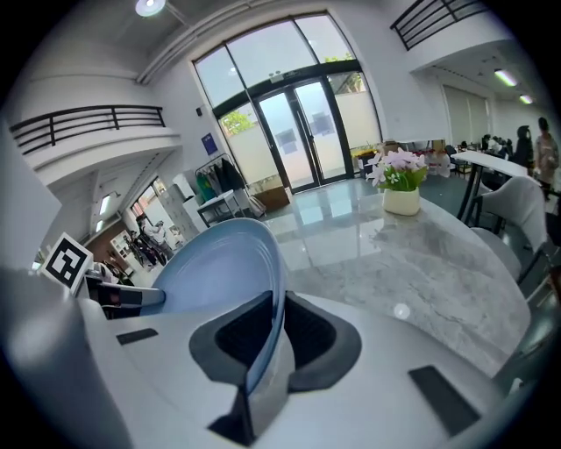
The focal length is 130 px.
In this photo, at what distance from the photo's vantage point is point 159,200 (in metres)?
2.883

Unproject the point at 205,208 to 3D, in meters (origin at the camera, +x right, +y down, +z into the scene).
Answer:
(-1.324, -0.331, 2.151)

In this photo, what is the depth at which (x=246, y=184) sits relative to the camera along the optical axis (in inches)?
126.20

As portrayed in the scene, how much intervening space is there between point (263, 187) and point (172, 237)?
375.0 centimetres

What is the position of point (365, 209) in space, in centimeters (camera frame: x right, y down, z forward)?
(31.4, -6.5, 43.5)

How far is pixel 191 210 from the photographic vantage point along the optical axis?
2.880 metres

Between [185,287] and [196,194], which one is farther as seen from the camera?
[196,194]

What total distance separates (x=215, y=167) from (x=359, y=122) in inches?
131.92

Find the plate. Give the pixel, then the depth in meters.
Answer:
(215, 264), 0.160 meters

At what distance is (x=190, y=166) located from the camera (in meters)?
2.713

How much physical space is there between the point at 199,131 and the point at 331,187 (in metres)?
3.234

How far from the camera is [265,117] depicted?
7.886ft

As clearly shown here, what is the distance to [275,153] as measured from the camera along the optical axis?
9.080ft

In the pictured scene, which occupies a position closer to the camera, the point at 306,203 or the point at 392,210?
the point at 392,210

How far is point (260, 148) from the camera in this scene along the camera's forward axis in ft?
9.051

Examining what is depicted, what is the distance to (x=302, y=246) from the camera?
0.400 metres

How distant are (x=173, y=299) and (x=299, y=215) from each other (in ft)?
1.742

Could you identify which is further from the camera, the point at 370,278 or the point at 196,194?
the point at 196,194
